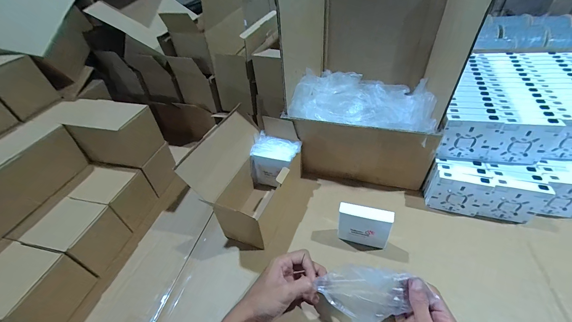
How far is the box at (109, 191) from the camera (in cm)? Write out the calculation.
Endpoints: (87, 176), (151, 210)
Real span ≈ 14.9 cm
Apparent span = √((151 - 87)² + (210 - 176)²) = 72 px
Focal length ≈ 250 px
Distance = focal length · real span / apparent span = 250 · 14.9 / 72 = 51.7 cm
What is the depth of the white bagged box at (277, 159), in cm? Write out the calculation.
Endpoints: (262, 130), (262, 185)
Real span ≈ 12.1 cm
Apparent span = 185 - 130 = 55 px
Distance = focal length · real span / apparent span = 250 · 12.1 / 55 = 55.0 cm
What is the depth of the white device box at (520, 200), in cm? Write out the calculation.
Endpoints: (491, 182), (554, 192)
Real span ≈ 11.7 cm
Apparent span = √((554 - 491)² + (192 - 182)²) = 64 px
Distance = focal length · real span / apparent span = 250 · 11.7 / 64 = 45.7 cm
